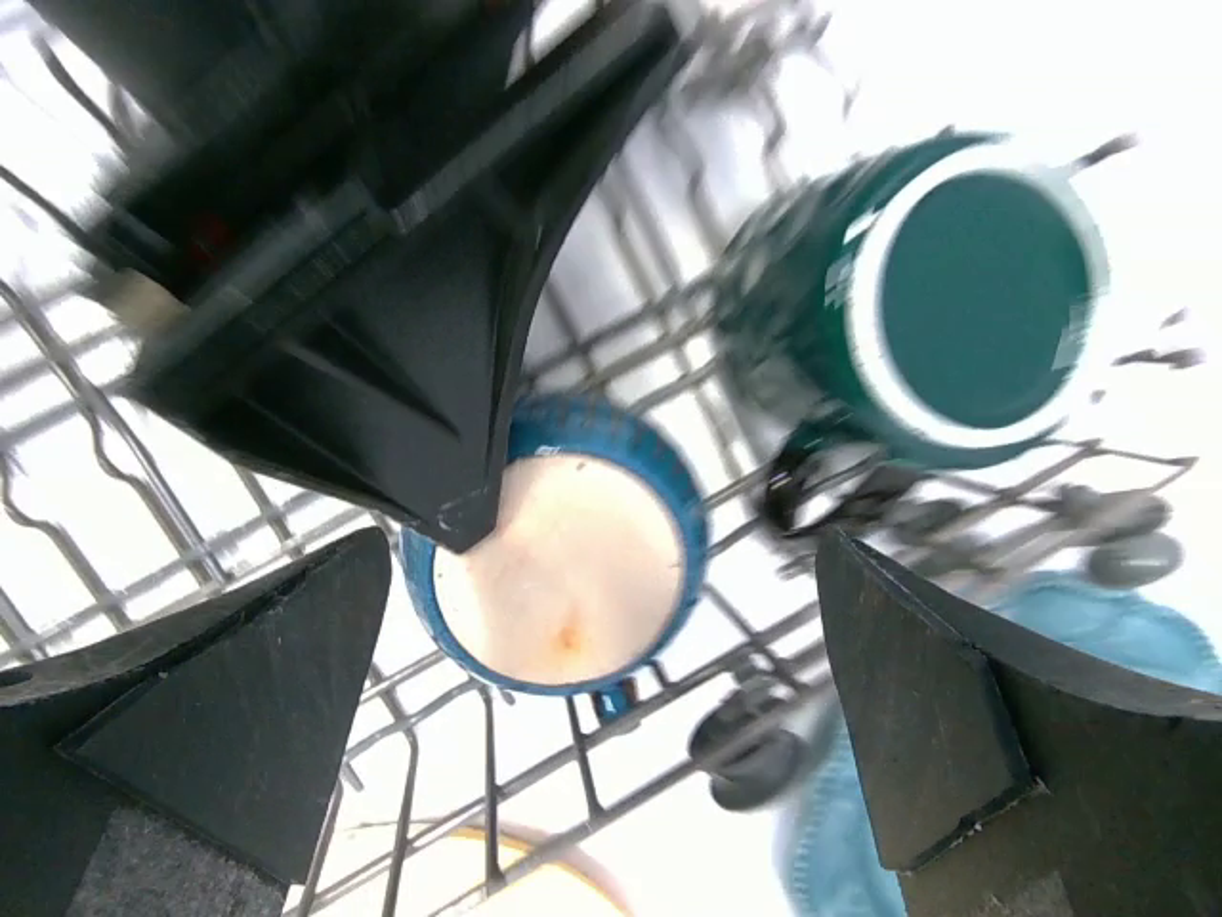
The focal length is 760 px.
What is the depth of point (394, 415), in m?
0.146
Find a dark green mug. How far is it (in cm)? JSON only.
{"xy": [909, 300], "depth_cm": 17.4}
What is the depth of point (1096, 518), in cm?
19.4
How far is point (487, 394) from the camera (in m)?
0.153
